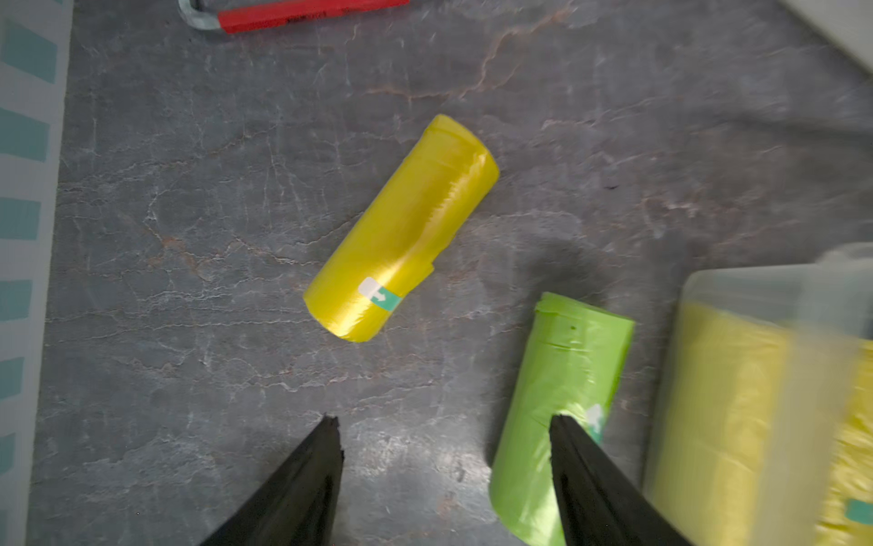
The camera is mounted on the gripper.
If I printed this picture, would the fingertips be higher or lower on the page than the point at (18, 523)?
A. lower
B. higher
B
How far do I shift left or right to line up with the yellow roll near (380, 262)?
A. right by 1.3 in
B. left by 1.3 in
B
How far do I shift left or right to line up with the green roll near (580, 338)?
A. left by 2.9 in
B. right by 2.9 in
B
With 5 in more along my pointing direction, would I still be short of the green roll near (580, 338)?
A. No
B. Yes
A
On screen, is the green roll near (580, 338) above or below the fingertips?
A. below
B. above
B
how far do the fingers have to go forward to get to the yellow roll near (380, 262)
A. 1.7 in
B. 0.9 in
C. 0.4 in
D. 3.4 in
D
